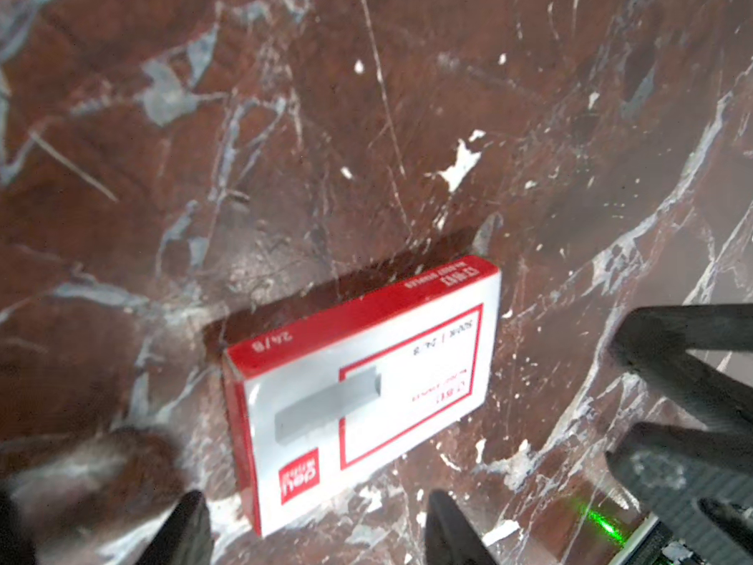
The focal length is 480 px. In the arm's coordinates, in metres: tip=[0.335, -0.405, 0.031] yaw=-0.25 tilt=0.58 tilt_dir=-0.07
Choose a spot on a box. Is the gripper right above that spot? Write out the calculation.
Box: at (344, 387)
Going straight down, the gripper lands at: (289, 492)
Error right in the image ≈ 0.013 m
Error up in the image ≈ 0.020 m
Image right, in the arm's axes = (cos(yaw), sin(yaw)) = (cos(-0.25), sin(-0.25)) = (0.969, -0.247)
Image up, in the arm's axes = (-sin(yaw), cos(yaw)) = (0.247, 0.969)
Move = error right * image right + error up * image up = 0.013 * (0.969, -0.247) + 0.020 * (0.247, 0.969) = (0.018, 0.016) m
Goal = tip + move = (0.335, -0.405) + (0.018, 0.016) = (0.353, -0.389) m
Distance to move = sqrt(0.018^2 + 0.016^2) = 0.024 m
Lined up (within 0.02 m)? 0.024 >= 0.02, so no
